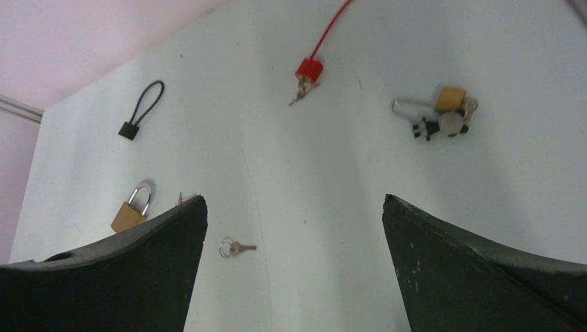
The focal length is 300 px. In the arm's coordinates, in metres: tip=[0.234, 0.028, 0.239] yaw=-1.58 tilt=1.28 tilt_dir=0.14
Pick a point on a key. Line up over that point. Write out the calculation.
Key: pixel (237, 248)
Going straight down, the gripper lands at: (384, 245)
Offset right in the picture: about -0.202 m
Offset up in the picture: about 0.004 m
Picture right, in the arm's axes = (cos(yaw), sin(yaw)) = (cos(-1.58), sin(-1.58)) = (-0.009, -1.000)
Picture up, in the arm's axes = (-sin(yaw), cos(yaw)) = (1.000, -0.009)
Move = offset right * picture right + offset up * picture up = -0.202 * (-0.009, -1.000) + 0.004 * (1.000, -0.009) = (0.006, 0.202) m
Target = tip + move = (0.234, 0.028) + (0.006, 0.202) = (0.240, 0.230) m
Distance to move = sqrt(0.006^2 + 0.202^2) = 0.202 m
Lined up already (within 0.02 m)? 0.202 >= 0.02, so no
